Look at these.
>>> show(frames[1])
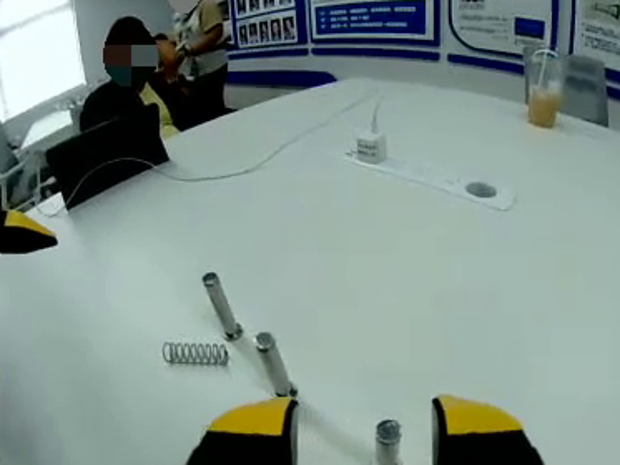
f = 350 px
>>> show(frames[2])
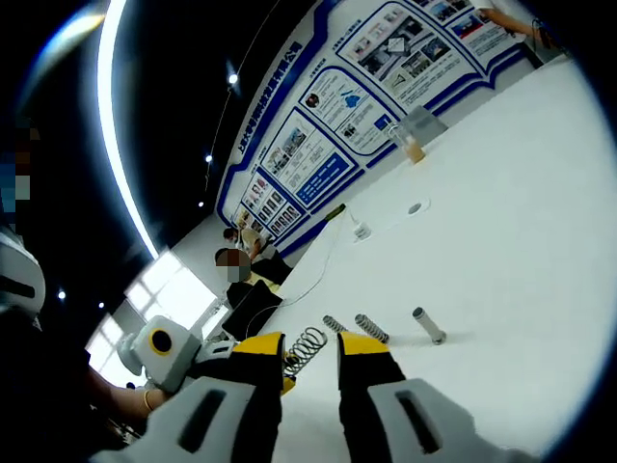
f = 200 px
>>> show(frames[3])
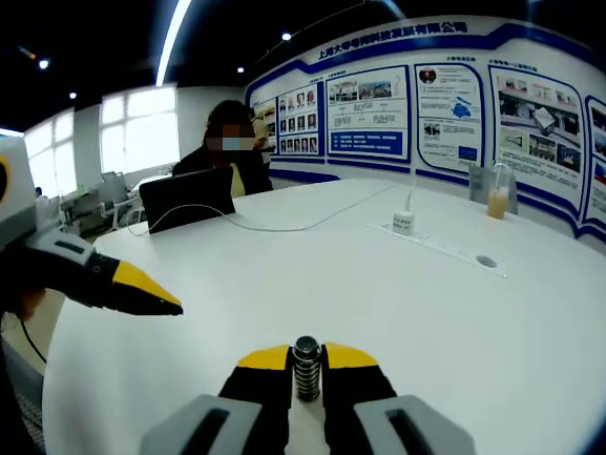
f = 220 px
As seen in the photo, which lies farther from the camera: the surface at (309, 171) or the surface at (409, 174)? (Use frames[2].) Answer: surface at (309, 171)
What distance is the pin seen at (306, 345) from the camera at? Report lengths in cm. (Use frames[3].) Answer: 10.1
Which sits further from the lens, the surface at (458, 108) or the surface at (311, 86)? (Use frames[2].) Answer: surface at (311, 86)
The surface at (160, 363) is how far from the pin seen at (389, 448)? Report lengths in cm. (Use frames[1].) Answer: 19.1
